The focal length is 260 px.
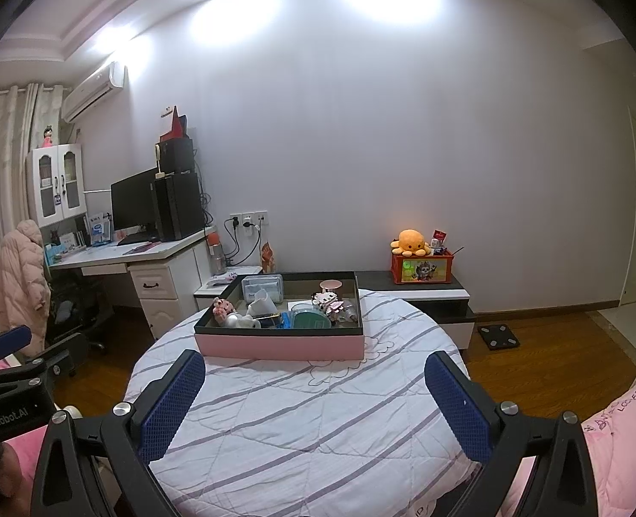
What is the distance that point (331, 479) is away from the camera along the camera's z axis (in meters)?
0.20

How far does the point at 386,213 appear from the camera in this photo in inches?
58.60

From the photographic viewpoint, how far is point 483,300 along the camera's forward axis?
1.56 metres

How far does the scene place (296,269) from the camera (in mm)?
1652

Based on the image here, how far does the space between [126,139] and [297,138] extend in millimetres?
1395

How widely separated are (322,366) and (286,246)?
127.8cm

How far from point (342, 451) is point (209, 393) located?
20.6 centimetres

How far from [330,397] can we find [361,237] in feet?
4.25

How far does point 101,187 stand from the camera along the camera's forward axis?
165.1 centimetres

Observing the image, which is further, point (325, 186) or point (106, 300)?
point (106, 300)

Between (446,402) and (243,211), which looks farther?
(243,211)

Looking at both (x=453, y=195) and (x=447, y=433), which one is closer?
(x=447, y=433)

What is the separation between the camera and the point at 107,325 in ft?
5.98

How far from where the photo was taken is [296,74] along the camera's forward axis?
128.8cm

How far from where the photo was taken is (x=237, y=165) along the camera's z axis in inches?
58.86

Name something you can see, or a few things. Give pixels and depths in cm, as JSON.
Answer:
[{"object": "box", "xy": [420, 259], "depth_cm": 131.4}, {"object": "low cabinet", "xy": [411, 287], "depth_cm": 132.6}, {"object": "striped white quilt", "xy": [310, 421], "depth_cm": 27.6}, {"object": "pink-sided tray", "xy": [279, 346], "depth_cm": 39.0}]

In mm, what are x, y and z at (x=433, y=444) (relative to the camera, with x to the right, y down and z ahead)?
(132, 204, 219)

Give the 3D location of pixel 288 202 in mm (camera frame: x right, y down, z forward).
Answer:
(-172, -336, 1536)
